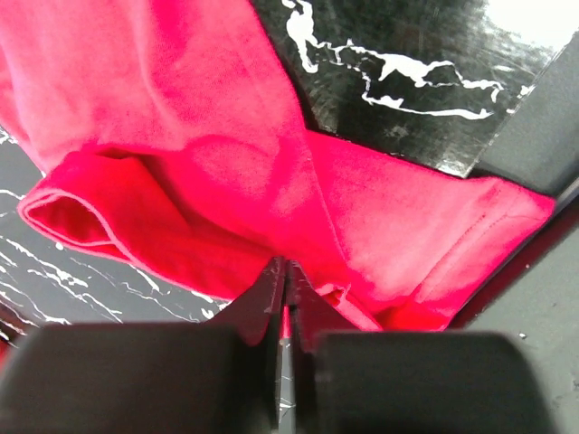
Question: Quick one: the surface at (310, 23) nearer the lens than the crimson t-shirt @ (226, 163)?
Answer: yes

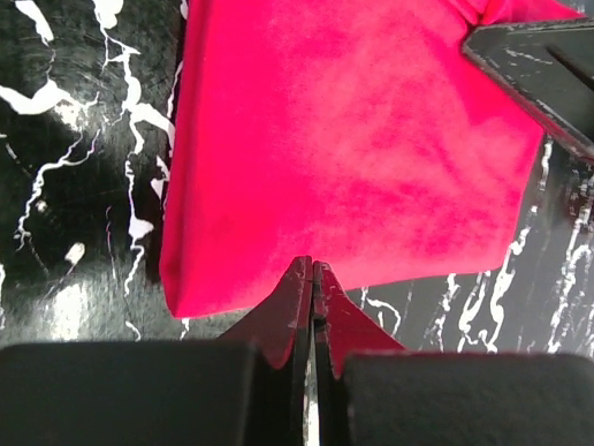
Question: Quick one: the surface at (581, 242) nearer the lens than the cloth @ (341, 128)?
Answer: no

